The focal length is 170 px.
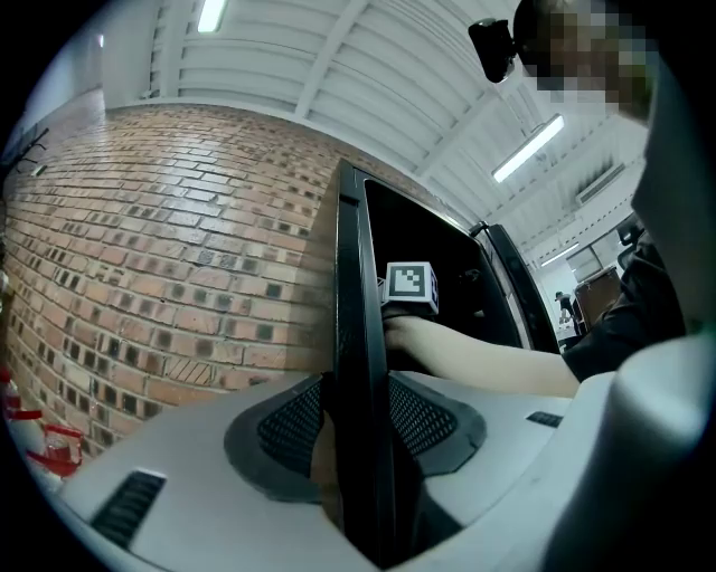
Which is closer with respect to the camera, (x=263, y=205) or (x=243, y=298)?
(x=243, y=298)

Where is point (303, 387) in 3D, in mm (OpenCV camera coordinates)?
(-31, 59, 84)

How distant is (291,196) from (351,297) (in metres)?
0.675

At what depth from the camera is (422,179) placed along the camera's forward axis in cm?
177.9

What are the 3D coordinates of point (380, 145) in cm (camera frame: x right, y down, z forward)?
(24.4, -147.6, 150.7)

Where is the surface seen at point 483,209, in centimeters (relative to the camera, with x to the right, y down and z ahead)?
(201.1, -118.3, 221.1)

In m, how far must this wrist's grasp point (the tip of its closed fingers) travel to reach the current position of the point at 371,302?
0.041

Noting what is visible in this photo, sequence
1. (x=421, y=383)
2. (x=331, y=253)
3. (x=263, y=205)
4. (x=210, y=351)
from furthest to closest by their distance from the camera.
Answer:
(x=263, y=205) > (x=210, y=351) > (x=331, y=253) > (x=421, y=383)

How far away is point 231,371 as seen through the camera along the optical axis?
0.302 meters

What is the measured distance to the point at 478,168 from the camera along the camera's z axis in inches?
65.33

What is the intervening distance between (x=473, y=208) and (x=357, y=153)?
6.802ft

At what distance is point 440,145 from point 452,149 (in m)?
0.158

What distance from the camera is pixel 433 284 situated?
238mm

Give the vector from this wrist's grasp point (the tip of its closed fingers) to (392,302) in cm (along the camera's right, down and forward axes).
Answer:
(4.0, -2.6, 12.5)

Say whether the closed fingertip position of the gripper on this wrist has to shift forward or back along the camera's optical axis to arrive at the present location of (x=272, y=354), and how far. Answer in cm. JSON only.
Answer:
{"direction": "forward", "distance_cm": 25.4}

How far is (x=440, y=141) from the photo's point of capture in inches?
57.12

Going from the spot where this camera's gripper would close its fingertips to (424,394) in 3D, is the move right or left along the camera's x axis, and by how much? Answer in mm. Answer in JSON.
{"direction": "right", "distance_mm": 25}

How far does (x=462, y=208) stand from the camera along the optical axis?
2185 mm

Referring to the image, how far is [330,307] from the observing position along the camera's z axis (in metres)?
0.114

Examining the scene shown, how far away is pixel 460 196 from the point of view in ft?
6.661

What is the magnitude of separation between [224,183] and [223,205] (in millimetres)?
126

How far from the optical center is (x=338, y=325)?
0.107 meters

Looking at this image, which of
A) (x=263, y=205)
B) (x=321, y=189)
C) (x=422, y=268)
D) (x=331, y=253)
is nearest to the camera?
(x=331, y=253)

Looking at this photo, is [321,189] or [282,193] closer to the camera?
[282,193]

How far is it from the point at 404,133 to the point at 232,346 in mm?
2178

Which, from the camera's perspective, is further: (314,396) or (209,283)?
(209,283)

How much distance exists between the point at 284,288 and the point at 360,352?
15.92 inches
